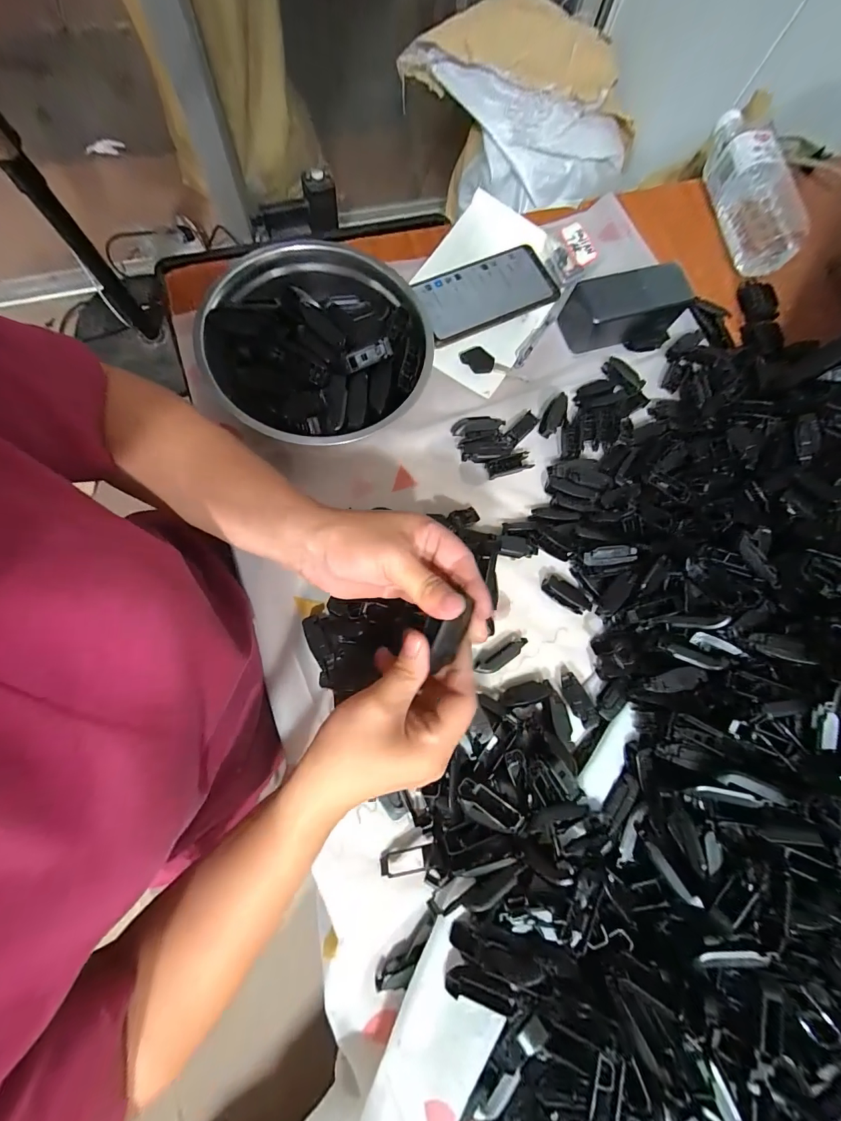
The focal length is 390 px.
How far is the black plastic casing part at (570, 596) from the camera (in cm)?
38.7
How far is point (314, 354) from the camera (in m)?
0.342
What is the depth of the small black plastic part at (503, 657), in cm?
36.3
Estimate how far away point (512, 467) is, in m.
0.400
